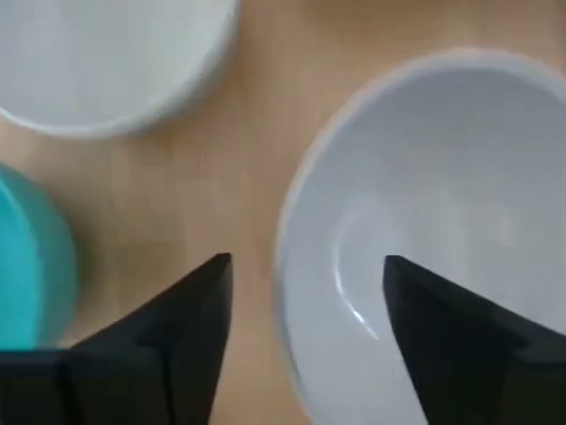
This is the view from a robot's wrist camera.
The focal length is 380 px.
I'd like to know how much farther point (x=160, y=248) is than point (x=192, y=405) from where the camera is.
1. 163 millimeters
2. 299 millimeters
1. 163 millimeters
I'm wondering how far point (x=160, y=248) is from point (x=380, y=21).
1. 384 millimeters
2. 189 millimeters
2. 189 millimeters
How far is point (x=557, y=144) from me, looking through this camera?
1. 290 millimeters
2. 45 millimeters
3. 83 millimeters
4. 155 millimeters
4. 155 millimeters
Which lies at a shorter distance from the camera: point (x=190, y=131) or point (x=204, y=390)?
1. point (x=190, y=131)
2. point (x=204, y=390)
2. point (x=204, y=390)
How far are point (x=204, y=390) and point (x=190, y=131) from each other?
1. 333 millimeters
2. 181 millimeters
2. 181 millimeters
